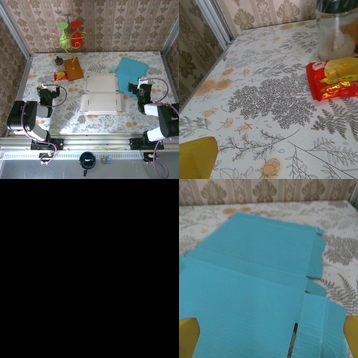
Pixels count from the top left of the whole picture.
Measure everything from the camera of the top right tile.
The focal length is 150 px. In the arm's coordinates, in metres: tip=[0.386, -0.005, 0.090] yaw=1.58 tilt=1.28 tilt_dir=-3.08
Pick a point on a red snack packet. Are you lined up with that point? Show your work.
Red snack packet: at (345, 78)
Going straight down, the gripper lands at: (302, 178)
Gap right in the picture ≈ 0.070 m
Gap up in the picture ≈ 0.109 m
Picture right, in the arm's axes = (cos(yaw), sin(yaw)) = (cos(1.58), sin(1.58)) = (-0.009, 1.000)
Picture up, in the arm's axes = (-sin(yaw), cos(yaw)) = (-1.000, -0.009)
Move = gap right * picture right + gap up * picture up = 0.070 * (-0.009, 1.000) + 0.109 * (-1.000, -0.009) = (-0.110, 0.069) m
Target = tip + move = (0.386, -0.005) + (-0.110, 0.069) = (0.276, 0.064) m
Length of the move = sqrt((-0.110)^2 + 0.069^2) = 0.130 m
Lined up (within 0.02 m)? 0.130 >= 0.02, so no
